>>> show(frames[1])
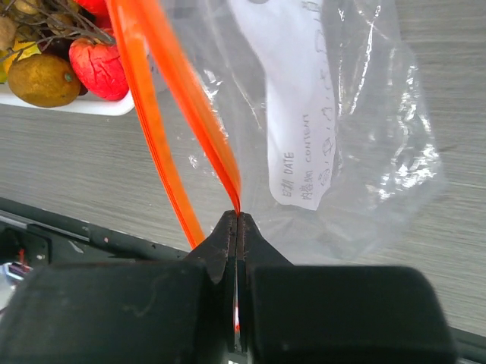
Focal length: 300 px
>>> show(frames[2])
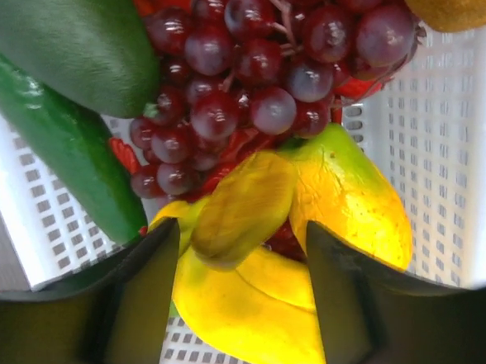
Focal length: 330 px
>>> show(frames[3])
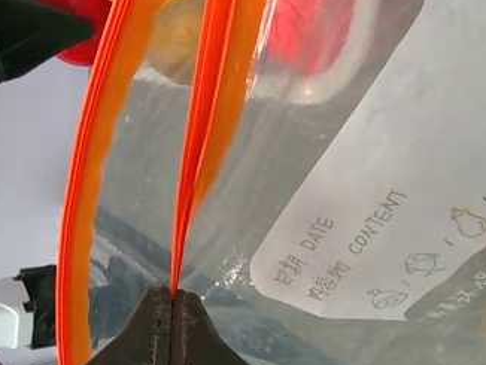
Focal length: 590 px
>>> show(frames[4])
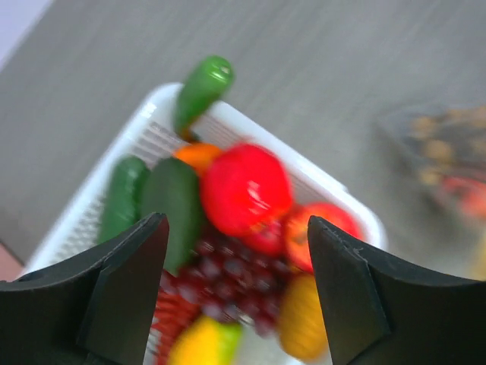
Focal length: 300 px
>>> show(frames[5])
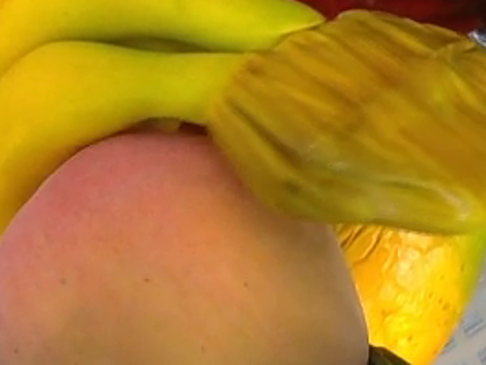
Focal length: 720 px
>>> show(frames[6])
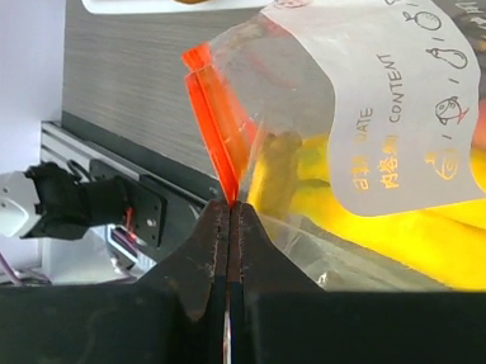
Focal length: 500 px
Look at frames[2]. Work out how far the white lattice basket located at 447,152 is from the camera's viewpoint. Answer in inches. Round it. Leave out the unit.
6

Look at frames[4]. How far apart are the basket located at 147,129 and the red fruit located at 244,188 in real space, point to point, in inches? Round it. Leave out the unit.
5

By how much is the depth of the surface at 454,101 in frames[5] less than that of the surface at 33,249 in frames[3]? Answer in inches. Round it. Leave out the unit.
31

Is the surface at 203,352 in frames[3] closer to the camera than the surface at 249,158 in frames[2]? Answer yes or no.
yes

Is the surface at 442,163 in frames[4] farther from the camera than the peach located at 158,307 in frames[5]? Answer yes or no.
yes

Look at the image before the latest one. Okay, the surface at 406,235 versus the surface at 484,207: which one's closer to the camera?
surface at 484,207

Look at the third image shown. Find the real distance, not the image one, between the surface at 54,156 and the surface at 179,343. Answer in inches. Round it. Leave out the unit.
34

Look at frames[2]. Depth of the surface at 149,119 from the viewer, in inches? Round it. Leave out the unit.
6

